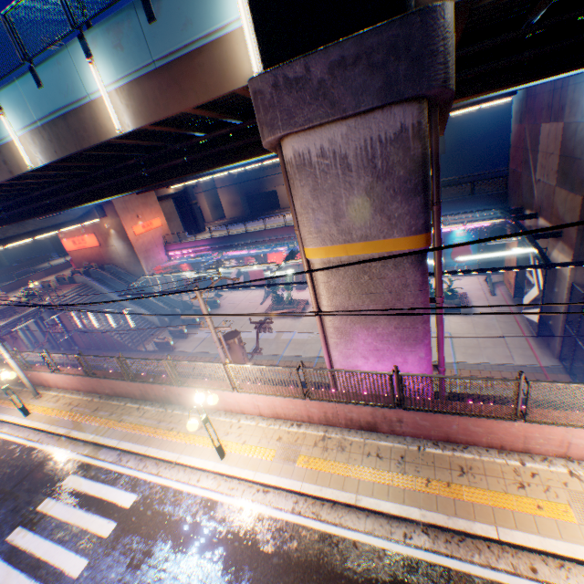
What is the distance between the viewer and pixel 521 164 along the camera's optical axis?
65.5ft

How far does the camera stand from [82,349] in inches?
1277

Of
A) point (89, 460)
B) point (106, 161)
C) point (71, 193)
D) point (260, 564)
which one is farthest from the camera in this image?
point (71, 193)

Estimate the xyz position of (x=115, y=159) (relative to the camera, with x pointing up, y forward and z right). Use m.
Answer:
(6.27, 13.79, -8.34)

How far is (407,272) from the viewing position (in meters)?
7.52

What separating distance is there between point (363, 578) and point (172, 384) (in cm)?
791

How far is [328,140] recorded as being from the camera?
6.67m

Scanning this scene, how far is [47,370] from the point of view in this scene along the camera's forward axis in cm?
1377

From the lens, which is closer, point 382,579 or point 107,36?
point 382,579

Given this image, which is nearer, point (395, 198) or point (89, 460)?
point (395, 198)

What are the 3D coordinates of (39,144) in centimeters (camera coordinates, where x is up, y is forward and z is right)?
(537, 1065, -920)

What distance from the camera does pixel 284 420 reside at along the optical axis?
9.36m

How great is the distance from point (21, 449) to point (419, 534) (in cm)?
1422

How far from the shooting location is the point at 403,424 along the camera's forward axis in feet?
25.4

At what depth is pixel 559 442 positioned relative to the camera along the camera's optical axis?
6.42 meters

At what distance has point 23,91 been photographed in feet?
32.1

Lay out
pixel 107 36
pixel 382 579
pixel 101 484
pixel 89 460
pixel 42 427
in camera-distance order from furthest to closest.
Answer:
pixel 42 427 → pixel 89 460 → pixel 101 484 → pixel 107 36 → pixel 382 579

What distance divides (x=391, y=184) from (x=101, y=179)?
48.6 ft

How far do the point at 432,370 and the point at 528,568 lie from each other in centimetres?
444

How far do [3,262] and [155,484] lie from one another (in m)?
93.5

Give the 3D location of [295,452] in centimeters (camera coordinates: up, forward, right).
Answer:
(-455, 829, 9)

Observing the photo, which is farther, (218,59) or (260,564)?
(218,59)

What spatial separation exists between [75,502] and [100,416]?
3468 mm
